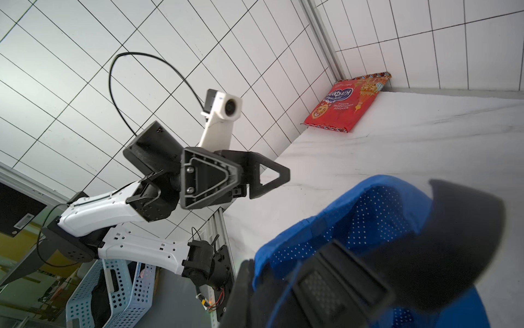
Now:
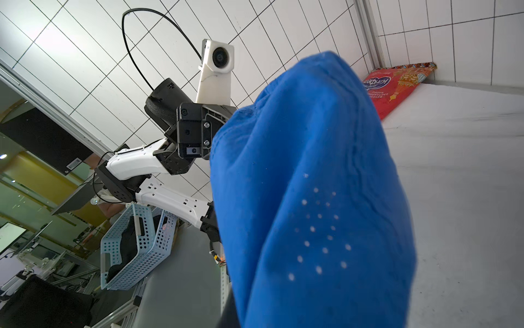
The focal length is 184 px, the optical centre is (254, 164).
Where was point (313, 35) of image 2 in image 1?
[276, 56]
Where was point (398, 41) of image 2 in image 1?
[353, 55]
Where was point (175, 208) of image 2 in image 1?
[150, 257]
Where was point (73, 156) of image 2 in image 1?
[22, 213]
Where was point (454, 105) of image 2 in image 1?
[413, 110]
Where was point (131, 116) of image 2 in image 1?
[91, 158]
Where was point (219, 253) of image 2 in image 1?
[207, 297]
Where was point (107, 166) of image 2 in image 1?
[60, 223]
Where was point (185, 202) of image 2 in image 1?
[161, 247]
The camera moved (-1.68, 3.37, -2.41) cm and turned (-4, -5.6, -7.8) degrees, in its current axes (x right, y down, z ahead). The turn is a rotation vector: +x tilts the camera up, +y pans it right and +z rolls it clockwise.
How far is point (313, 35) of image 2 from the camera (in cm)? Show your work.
In image 1: (276, 56)
Lens distortion: small, but non-square pixels can throw off triangulation
Depth by eye: about 65.8 cm
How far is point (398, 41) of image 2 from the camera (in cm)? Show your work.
In image 1: (353, 55)
Lens distortion: small, but non-square pixels can throw off triangulation
Depth by eye: about 60.5 cm
